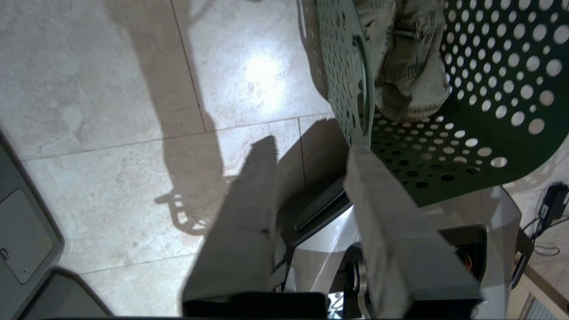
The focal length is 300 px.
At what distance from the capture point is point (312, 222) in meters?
0.524

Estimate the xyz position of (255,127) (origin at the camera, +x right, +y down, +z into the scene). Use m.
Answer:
(-0.067, -0.076, 0.681)

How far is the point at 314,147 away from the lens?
2.374ft

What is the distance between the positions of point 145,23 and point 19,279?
22.73 inches

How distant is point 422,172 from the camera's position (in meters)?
0.438

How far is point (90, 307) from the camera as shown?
2.743ft

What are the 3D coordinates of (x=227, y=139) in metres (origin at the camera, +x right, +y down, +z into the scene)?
(-0.132, -0.048, 0.686)

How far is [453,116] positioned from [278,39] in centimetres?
36.7

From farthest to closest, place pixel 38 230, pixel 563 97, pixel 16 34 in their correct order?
pixel 38 230, pixel 16 34, pixel 563 97

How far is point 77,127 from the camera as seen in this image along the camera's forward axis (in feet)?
2.030

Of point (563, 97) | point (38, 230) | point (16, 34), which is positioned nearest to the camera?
point (563, 97)

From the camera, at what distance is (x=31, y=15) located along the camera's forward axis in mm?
520

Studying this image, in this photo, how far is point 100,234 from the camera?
0.753 metres

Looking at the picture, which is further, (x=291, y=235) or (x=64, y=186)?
(x=64, y=186)

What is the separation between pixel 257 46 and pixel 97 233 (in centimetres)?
61.6

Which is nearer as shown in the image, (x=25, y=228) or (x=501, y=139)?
(x=501, y=139)

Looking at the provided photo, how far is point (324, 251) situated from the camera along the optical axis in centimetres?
52.0

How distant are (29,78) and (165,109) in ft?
0.809

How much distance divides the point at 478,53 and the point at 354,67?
0.302 metres

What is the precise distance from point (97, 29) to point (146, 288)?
69.7 centimetres

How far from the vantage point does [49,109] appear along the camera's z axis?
594 millimetres

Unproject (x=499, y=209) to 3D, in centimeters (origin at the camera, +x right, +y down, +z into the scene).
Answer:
(38.5, 8.9, 51.8)

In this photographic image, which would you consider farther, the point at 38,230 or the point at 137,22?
the point at 38,230
